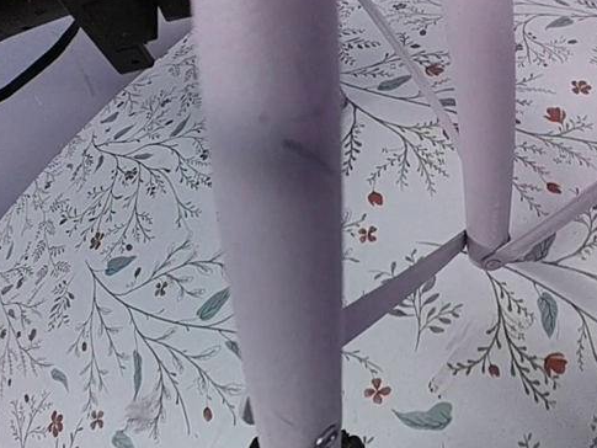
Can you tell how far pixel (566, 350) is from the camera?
about 165 mm
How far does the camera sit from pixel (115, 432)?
about 228 mm
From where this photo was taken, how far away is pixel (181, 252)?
about 295 mm
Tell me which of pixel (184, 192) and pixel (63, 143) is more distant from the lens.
pixel (63, 143)
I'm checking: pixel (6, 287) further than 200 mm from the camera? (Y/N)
Y
